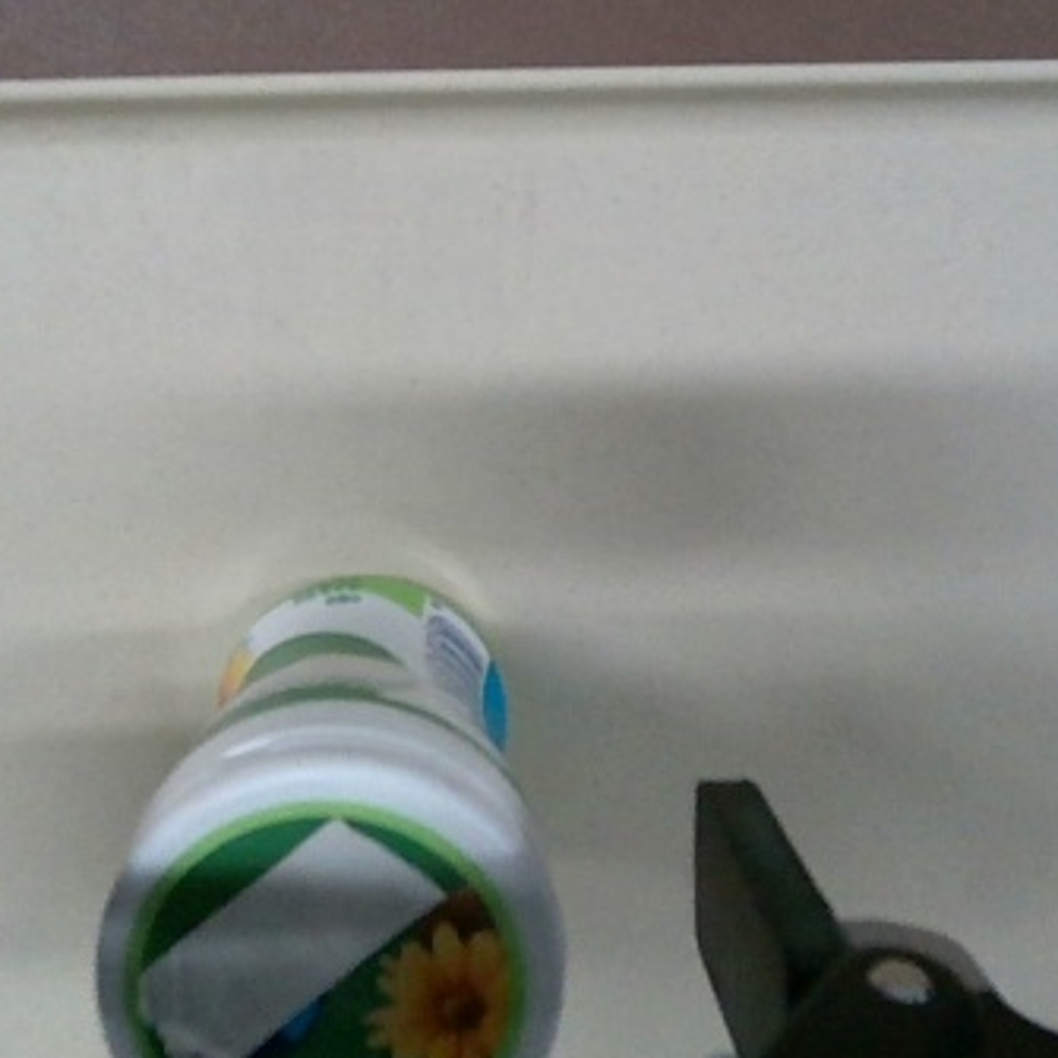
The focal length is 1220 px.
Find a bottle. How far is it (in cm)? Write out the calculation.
Pixel: (333, 923)
Endpoints: (134, 854), (541, 854)
Apparent size = 541 − 134 = 407 px
True size ≈ 4.7 cm
Distance from the camera = focal length × true size ÷ apparent size = 1220 × 4.7 ÷ 407 = 14.1 cm
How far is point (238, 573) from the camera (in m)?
0.22
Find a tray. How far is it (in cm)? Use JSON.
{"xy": [895, 443], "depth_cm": 21.7}
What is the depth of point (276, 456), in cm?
21.7
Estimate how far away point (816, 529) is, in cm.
21.8
